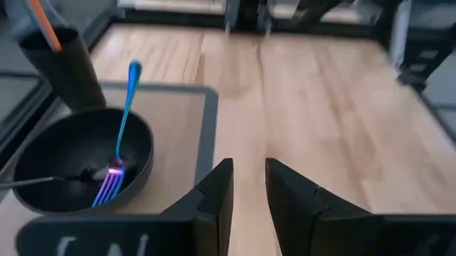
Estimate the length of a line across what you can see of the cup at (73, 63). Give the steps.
Physical size ≈ 7.2 cm
Edges: (50, 83), (88, 52)
Size in the image = √((88 - 50)² + (83 - 52)²) = 49 px
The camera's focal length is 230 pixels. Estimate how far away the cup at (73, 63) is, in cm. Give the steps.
Depth = focal length × physical size / size in the image = 230 × 7.2 / 49 = 33.8 cm
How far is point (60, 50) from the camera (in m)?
0.305
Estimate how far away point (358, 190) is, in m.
0.340
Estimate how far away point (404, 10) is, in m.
0.562
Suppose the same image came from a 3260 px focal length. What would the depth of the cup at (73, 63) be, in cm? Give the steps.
Depth = focal length × physical size / size in the image = 3260 × 7.2 / 49 = 479.0 cm
